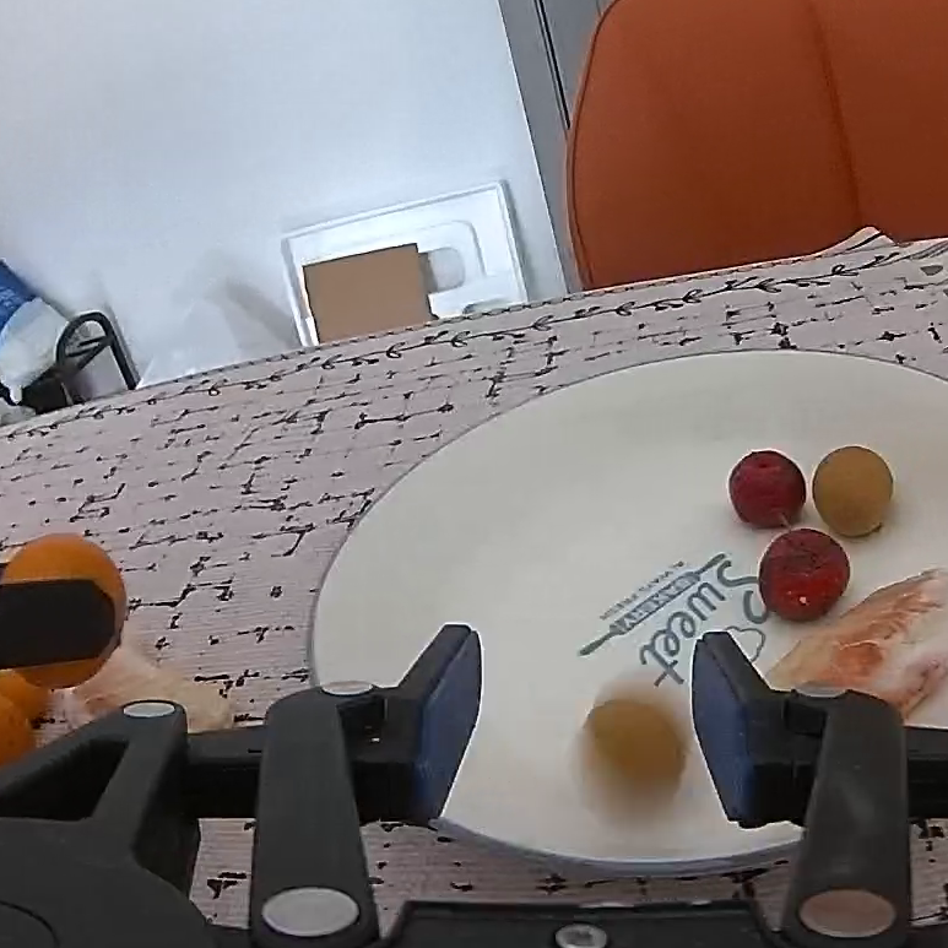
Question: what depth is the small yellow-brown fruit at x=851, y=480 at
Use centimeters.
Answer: 26.3 cm

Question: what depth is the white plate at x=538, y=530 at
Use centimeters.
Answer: 30.0 cm

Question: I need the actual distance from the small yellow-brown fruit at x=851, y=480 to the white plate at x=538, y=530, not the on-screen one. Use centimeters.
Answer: 10.2 cm

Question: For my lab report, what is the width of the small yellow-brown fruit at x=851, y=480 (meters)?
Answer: 0.024 m

